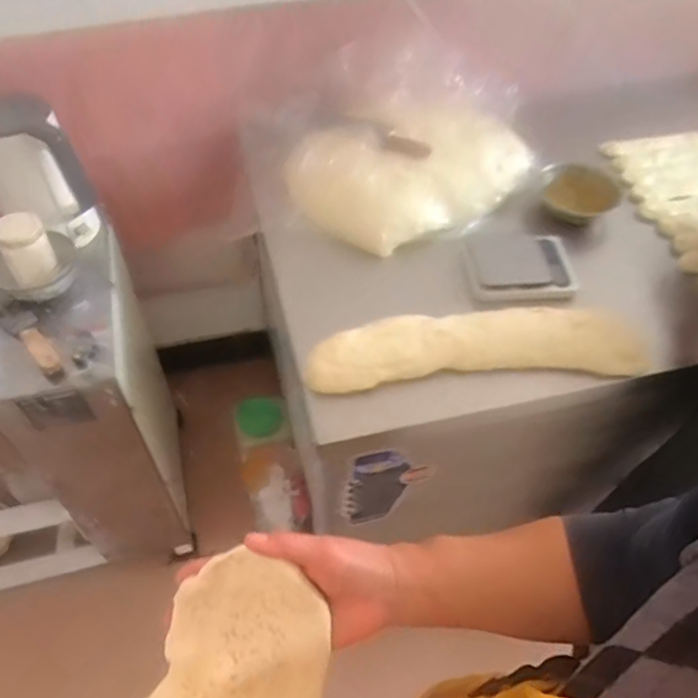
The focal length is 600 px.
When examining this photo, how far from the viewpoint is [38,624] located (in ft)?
5.084

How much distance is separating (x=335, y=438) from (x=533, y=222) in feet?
2.036

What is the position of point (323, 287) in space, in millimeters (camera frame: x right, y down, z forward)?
(-52, -123, 1211)

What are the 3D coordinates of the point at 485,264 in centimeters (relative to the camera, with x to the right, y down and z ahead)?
(23.8, -14.8, 104.6)

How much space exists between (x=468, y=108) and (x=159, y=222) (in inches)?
29.54

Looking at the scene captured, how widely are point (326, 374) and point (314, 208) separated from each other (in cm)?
38.3

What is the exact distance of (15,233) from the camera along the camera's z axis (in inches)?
36.99

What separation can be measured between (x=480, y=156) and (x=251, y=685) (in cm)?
98.1

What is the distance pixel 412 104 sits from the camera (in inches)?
50.14

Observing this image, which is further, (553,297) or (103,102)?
(103,102)

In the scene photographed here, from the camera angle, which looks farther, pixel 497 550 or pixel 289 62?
pixel 289 62

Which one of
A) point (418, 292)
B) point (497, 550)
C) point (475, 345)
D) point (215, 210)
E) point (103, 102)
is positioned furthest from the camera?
point (215, 210)

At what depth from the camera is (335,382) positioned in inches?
34.53

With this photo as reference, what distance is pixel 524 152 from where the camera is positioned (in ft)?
3.670

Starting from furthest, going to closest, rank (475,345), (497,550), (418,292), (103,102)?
(103,102) > (418,292) > (475,345) > (497,550)

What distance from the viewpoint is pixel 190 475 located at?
5.769ft

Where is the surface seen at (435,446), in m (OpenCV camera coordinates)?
(0.134, 0.151, 0.930)

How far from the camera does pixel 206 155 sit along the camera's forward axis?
1.371m

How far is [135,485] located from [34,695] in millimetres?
737

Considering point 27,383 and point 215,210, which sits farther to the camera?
point 215,210

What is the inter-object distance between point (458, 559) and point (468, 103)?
106.2 centimetres

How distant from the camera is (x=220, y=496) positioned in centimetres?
178.8

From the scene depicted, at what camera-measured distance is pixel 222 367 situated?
5.269ft
